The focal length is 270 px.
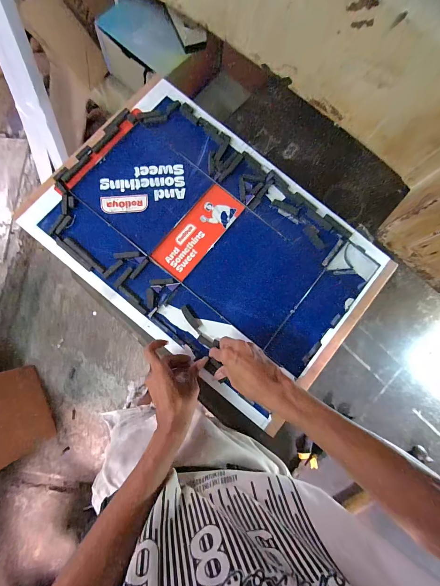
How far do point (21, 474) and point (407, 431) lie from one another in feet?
4.766

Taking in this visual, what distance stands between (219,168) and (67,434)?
51.02 inches

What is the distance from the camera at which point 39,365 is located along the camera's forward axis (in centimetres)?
118.4

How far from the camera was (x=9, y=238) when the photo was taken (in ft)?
3.809

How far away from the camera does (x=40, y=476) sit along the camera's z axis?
1.141 meters

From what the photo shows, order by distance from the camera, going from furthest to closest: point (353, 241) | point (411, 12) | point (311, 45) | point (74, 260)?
1. point (353, 241)
2. point (74, 260)
3. point (311, 45)
4. point (411, 12)

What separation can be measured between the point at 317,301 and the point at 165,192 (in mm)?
365

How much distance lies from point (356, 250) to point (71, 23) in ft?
3.076

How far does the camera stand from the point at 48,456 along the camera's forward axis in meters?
1.156

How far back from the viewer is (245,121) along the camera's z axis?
59.5 cm

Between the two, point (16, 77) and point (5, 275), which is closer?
point (16, 77)

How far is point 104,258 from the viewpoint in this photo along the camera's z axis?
49.3cm

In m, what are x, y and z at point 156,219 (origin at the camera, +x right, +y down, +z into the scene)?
(-0.123, -0.144, 0.522)

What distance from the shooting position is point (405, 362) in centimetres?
53.7

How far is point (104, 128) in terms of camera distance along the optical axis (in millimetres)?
535

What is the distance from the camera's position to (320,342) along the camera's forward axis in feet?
1.658

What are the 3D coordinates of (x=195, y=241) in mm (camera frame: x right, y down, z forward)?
(-48, -100, 520)

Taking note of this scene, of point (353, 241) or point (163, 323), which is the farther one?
point (353, 241)

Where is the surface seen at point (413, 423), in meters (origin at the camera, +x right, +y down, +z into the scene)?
(0.378, 0.255, 0.517)

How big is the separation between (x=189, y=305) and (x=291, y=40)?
0.412 metres

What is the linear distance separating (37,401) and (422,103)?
5.018 ft

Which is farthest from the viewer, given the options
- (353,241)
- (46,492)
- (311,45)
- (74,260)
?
(46,492)

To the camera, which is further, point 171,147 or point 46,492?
point 46,492
